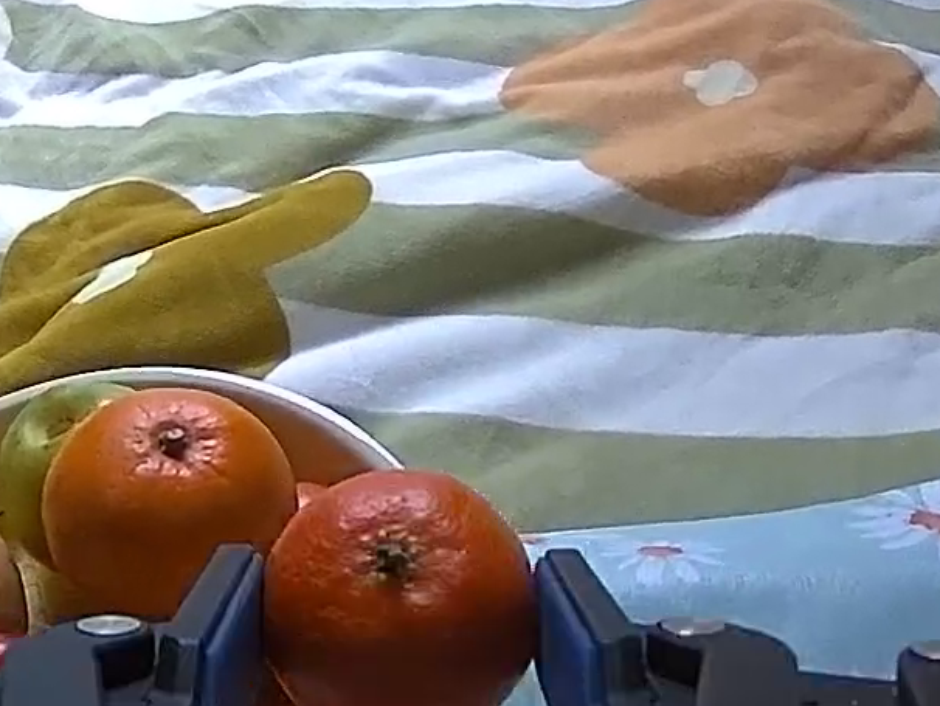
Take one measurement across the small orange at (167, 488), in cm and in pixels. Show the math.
Actual size ≈ 5.8 cm
Opposite edges: (54, 563), (264, 425)
Apparent size = √((264 − 54)² + (563 − 425)²) = 251 px
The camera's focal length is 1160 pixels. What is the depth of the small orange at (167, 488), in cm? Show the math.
Depth = focal length × actual size ÷ apparent size = 1160 × 5.8 ÷ 251 = 26.8 cm
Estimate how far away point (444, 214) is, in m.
0.660
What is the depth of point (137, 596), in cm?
24.5
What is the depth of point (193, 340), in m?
0.632
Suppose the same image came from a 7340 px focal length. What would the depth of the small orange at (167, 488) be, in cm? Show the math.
Depth = focal length × actual size ÷ apparent size = 7340 × 5.8 ÷ 251 = 169.6 cm
